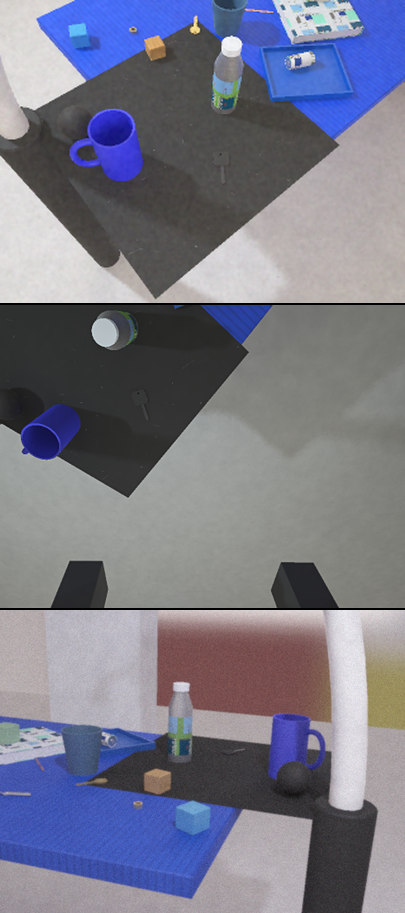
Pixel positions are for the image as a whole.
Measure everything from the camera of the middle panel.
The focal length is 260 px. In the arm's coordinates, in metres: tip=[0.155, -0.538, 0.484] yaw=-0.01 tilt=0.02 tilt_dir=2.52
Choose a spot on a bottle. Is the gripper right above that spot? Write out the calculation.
Bottle: at (116, 330)
Going straight down, the gripper lands at: (179, 377)
Gap right in the picture ≈ -0.081 m
Gap up in the picture ≈ 0.081 m
Picture right, in the arm's axes = (cos(yaw), sin(yaw)) = (cos(-0.01), sin(-0.01)) = (1.000, -0.010)
Picture up, in the arm's axes = (-sin(yaw), cos(yaw)) = (0.010, 1.000)
Move = gap right * picture right + gap up * picture up = -0.081 * (1.000, -0.010) + 0.081 * (0.010, 1.000) = (-0.080, 0.082) m
Target = tip + move = (0.155, -0.538) + (-0.080, 0.082) = (0.075, -0.456) m
Length of the move = sqrt((-0.080)^2 + 0.082^2) = 0.115 m
Lined up (within 0.02 m)? 0.115 >= 0.02, so no
